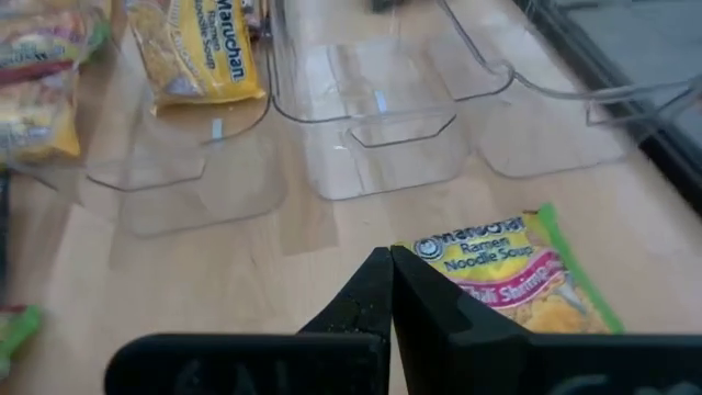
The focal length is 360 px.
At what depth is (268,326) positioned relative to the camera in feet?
0.83

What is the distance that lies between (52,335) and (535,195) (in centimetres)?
39.7

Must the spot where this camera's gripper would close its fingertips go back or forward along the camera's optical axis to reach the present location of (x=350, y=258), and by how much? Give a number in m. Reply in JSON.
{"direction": "forward", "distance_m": 0.172}

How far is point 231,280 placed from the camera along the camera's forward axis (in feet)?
0.90

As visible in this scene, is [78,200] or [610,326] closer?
[610,326]

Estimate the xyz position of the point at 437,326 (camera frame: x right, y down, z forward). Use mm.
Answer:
(15, 22, 61)

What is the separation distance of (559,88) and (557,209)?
0.16 metres

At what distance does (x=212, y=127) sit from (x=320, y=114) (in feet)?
0.38

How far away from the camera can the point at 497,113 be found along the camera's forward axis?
36.5cm

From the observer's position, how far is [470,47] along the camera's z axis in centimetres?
42.9

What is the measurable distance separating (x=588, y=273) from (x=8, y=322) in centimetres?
42.4

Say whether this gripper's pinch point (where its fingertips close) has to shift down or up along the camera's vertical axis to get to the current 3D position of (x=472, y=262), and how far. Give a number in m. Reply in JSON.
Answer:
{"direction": "down", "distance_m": 0.026}

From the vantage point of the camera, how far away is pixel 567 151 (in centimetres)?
33.2

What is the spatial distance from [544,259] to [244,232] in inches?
9.20

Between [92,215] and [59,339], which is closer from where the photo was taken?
[59,339]

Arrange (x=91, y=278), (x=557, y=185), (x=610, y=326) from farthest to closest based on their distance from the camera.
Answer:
(x=557, y=185)
(x=91, y=278)
(x=610, y=326)

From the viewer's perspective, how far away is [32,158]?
336mm

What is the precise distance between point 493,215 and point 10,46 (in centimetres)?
55.7

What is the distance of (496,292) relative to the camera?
0.746ft

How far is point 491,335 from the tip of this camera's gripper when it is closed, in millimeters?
55

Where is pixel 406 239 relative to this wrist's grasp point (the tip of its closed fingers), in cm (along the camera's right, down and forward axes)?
(3.3, 1.6, 17.9)

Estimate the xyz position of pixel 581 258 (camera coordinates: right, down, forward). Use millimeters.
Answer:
(177, 47, 272)

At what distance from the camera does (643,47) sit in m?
0.37

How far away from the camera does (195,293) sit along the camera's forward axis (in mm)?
271

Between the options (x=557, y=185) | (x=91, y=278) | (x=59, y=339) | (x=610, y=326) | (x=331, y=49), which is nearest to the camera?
(x=610, y=326)

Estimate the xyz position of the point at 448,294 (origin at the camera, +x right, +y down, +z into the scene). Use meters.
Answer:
(0.019, 0.020, 0.072)

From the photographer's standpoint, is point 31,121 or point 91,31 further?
point 91,31
